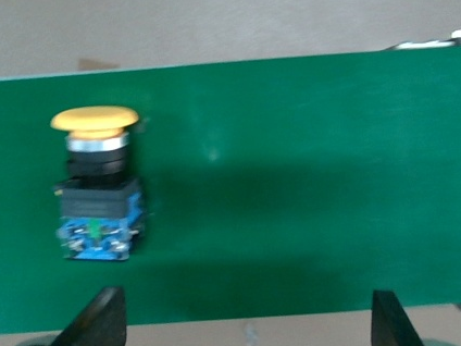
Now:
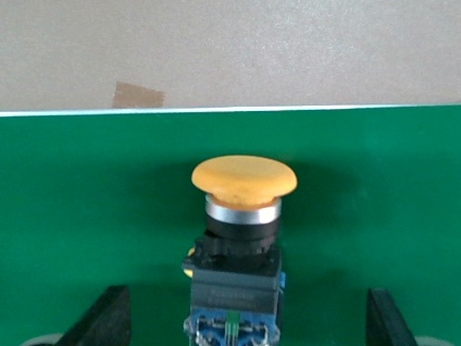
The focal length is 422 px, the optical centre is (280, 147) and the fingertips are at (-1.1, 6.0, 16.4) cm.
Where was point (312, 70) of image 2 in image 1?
[239, 40]
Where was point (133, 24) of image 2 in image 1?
[88, 9]
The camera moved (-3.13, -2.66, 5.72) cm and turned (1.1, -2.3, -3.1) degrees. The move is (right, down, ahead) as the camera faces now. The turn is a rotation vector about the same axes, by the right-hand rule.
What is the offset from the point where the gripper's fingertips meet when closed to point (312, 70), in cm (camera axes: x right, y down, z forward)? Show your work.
Same point in image 1: (239, 40)
Lens distortion: small
Without the rotation = (239, 40) rotated by (-1.1, 2.3, 3.1) degrees = (262, 47)
Disparity in x = 262 - 312 = -50 px
Pixels from centre = 262 - 280 = -18 px
Depth = (focal length * move right - pixels from centre * move ahead) / disparity = (422 * (-3.13) - (-18) * 5.72) / (-50) = (-1320.86 - (-102.96)) / (-50) = -1217.9 / (-50) = 24.4 cm
Right of the camera = (x - centre x) * depth / focal length = (312 - 280) * 24.4 / 422 = 1.9 cm
Down from the camera = (y - centre y) * depth / focal length = (70 - 147) * 24.4 / 422 = -4.5 cm
Offset = (right, down, depth) - fingertips = (1.9, -4.5, 24.4) - (-1.1, 6.0, 16.4) = (3.0, -10.5, 8.0) cm
Would the fingertips close on that exact spot? no
